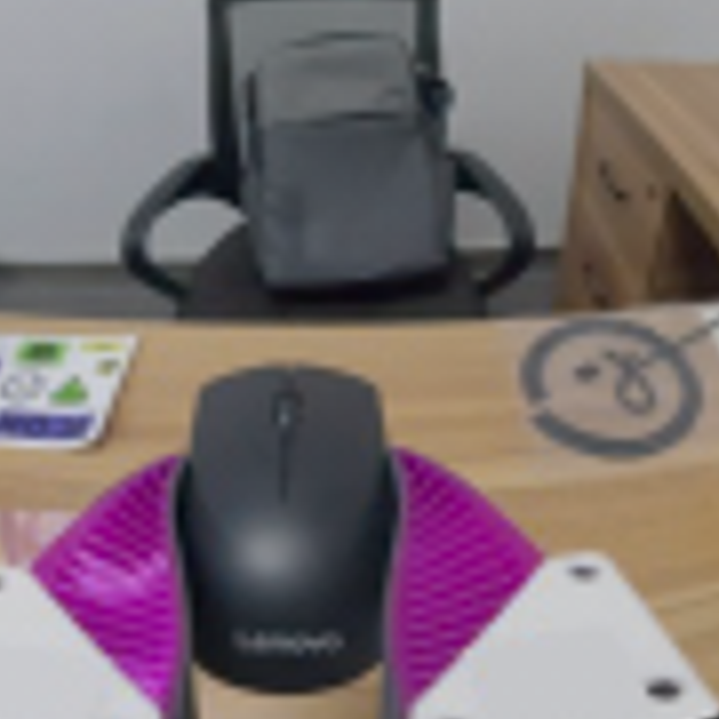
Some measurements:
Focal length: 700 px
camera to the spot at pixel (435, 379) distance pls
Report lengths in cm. Somewhere near 57.6 centimetres.
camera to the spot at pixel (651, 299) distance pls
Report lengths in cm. Somewhere near 105.5 centimetres.
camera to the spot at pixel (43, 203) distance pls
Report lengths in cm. Somewhere near 178.5 centimetres.
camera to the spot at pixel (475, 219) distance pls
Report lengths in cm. Somewhere near 192.3 centimetres.
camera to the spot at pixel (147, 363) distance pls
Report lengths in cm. Somewhere near 59.1 centimetres.
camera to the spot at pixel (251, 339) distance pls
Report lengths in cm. Somewhere near 61.6 centimetres.
